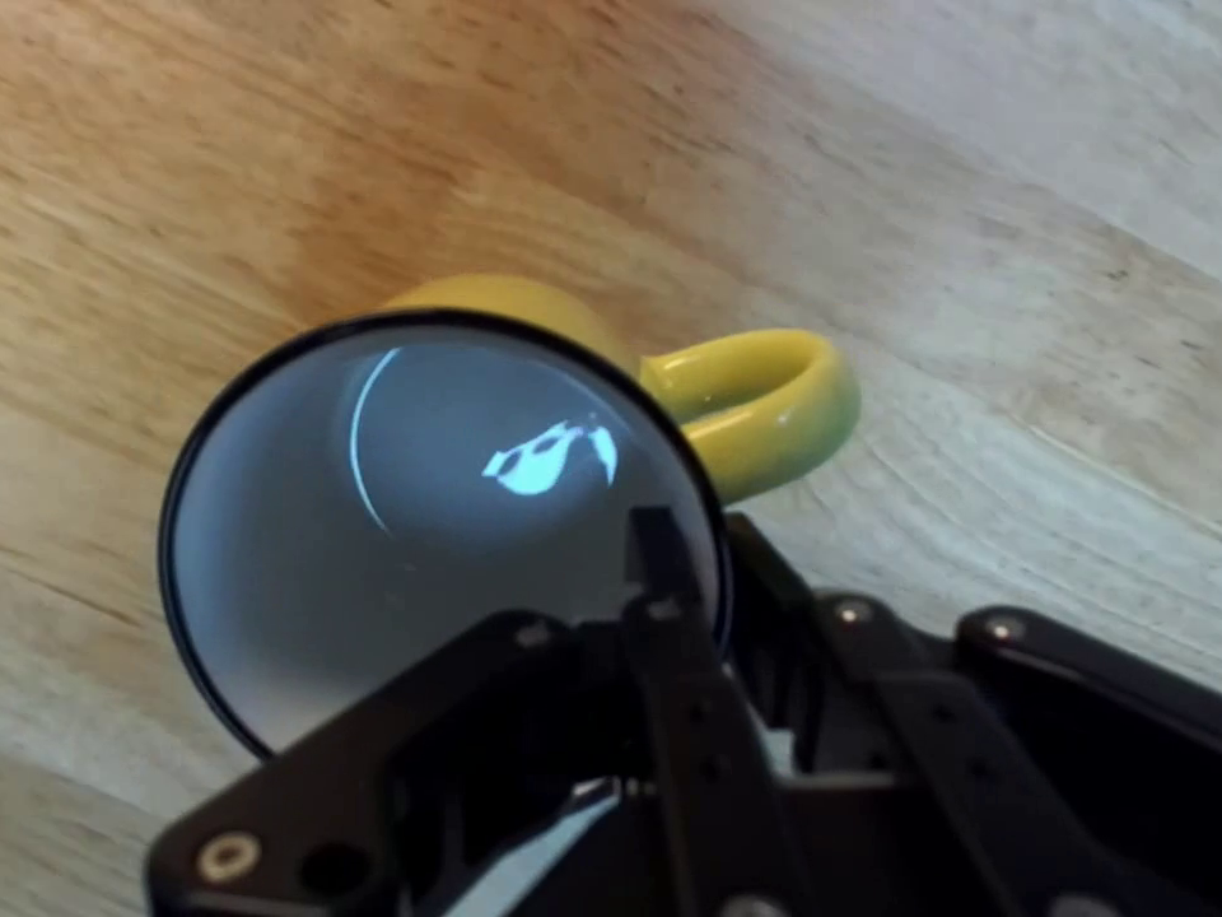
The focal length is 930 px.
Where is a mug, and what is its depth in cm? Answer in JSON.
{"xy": [421, 462], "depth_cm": 22.8}
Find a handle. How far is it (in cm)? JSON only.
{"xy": [738, 412], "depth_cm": 17.5}
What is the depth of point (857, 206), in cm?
23.0
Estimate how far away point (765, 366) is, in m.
0.192
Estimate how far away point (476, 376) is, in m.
0.225
